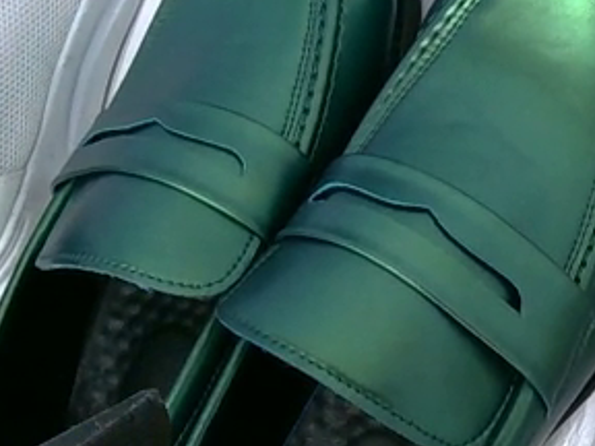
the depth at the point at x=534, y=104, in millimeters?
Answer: That's 217 mm.
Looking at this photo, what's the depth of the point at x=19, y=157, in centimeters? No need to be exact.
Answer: 33 cm from the camera.
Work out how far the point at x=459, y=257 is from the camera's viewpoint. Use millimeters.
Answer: Around 203 mm.
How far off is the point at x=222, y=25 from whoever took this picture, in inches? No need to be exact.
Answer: 10 in.
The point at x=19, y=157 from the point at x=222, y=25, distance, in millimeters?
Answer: Best guess: 110 mm.
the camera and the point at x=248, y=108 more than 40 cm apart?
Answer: No.
